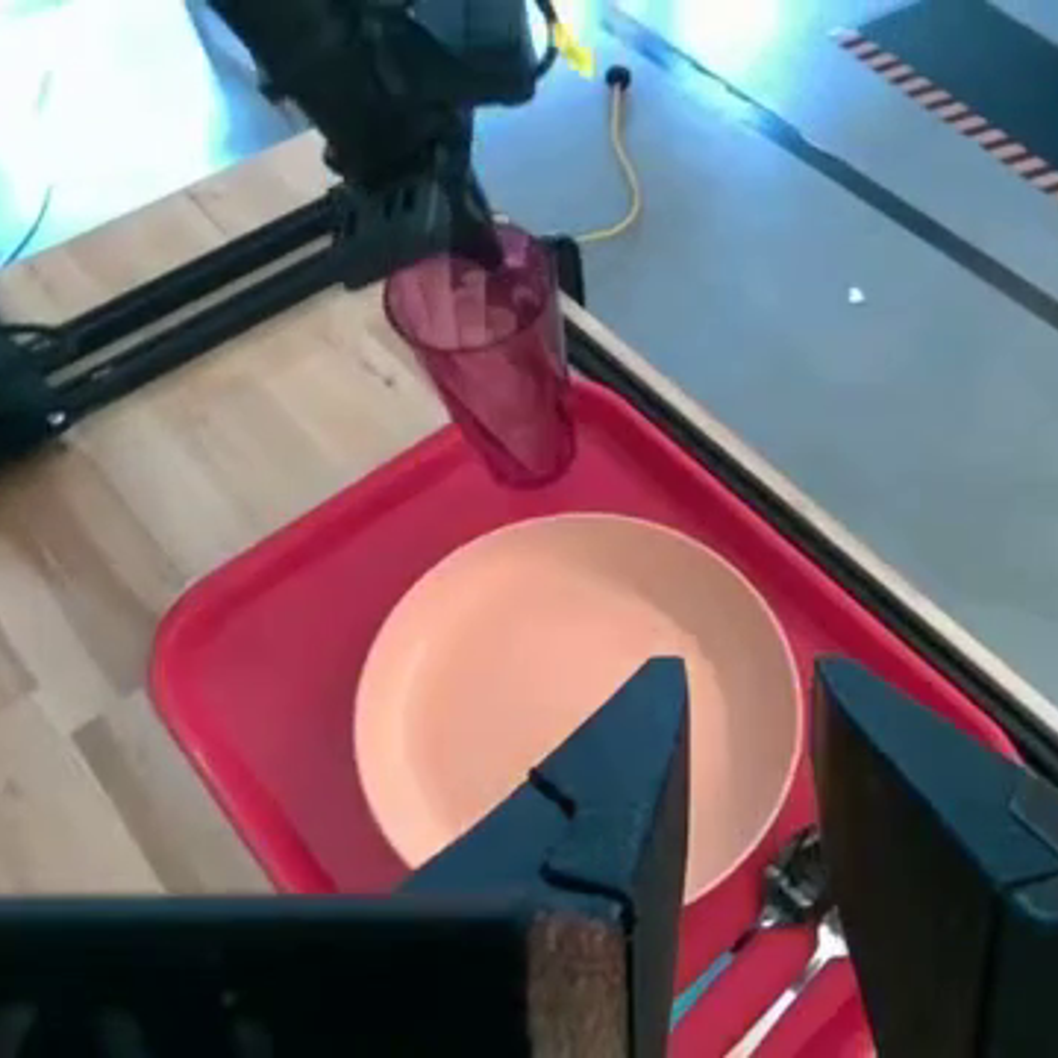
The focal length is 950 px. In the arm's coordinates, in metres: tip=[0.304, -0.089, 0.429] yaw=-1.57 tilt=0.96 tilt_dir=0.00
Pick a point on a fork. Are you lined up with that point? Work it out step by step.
Fork: at (789, 997)
Where the gripper would land if lowered vertically: below the picture
Error right in the picture ≈ 0.053 m
Error up in the picture ≈ 0.033 m
Picture right, in the arm's axes = (cos(yaw), sin(yaw)) = (cos(-1.57), sin(-1.57)) = (0.001, -1.000)
Picture up, in the arm's axes = (-sin(yaw), cos(yaw)) = (1.000, 0.001)
Move = error right × picture right + error up × picture up = 0.053 × (0.001, -1.000) + 0.033 × (1.000, 0.001) = (0.033, -0.053) m
New position = tip + move = (0.304, -0.089) + (0.033, -0.053) = (0.337, -0.142) m
Length of the move = √(0.033² + (-0.053)²) = 0.062 m
Lined up (within 0.02 m)? 0.062 ≥ 0.02, so no
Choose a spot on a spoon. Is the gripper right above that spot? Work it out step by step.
Spoon: at (797, 900)
Where the gripper would land if lowered vertically: below the picture
Error right in the picture ≈ 0.060 m
Error up in the picture ≈ 0.079 m
Picture right, in the arm's axes = (cos(yaw), sin(yaw)) = (cos(-1.57), sin(-1.57)) = (0.001, -1.000)
Picture up, in the arm's axes = (-sin(yaw), cos(yaw)) = (1.000, 0.001)
Move = error right × picture right + error up × picture up = 0.060 × (0.001, -1.000) + 0.079 × (1.000, 0.001) = (0.079, -0.060) m
New position = tip + move = (0.304, -0.089) + (0.079, -0.060) = (0.383, -0.149) m
Length of the move = √(0.079² + (-0.060)²) = 0.099 m
Lined up (within 0.02 m)? 0.099 ≥ 0.02, so no
